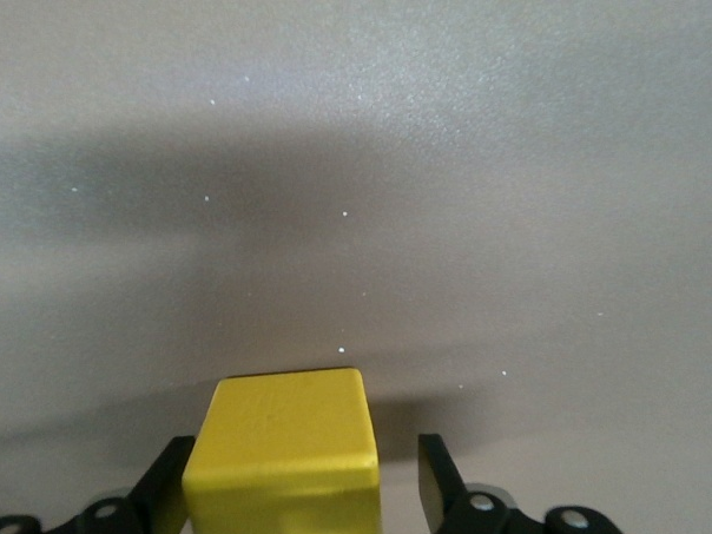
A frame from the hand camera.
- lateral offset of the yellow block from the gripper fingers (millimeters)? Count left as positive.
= 4
